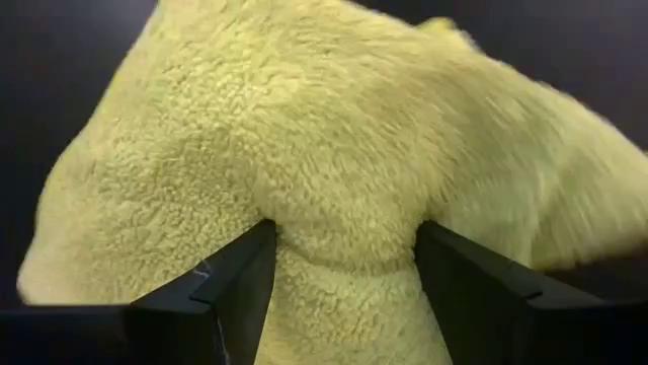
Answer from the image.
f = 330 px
Is distance camera to the spot at column 571, row 46 smaller than 1.8 in? Answer: no
Tell me the distance between the camera and the fluffy lime-green microfiber towel near column 334, row 152. Answer: Approximately 4.1 in.
How far into the scene is the spot at column 500, row 107, counting from the camera? Answer: That's 3.7 in.
How far away does the spot at column 568, row 217 sit from the point where this was shot? Answer: 3.8 in from the camera.
Could you tell me how far apart the fluffy lime-green microfiber towel near column 334, row 152 and the spot at column 571, row 46 really are? Answer: Somewhere around 3.6 in.
What's the z-distance of the spot at column 420, row 49 from the camera? Answer: It's 3.8 in away.
